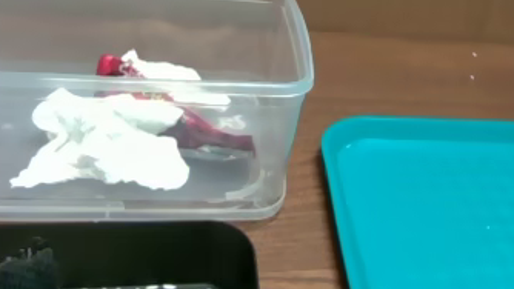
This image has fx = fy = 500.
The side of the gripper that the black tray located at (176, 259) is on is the left.
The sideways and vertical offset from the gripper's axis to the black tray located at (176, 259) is 67 mm to the left and 135 mm down.
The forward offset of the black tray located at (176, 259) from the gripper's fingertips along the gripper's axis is 136 mm.
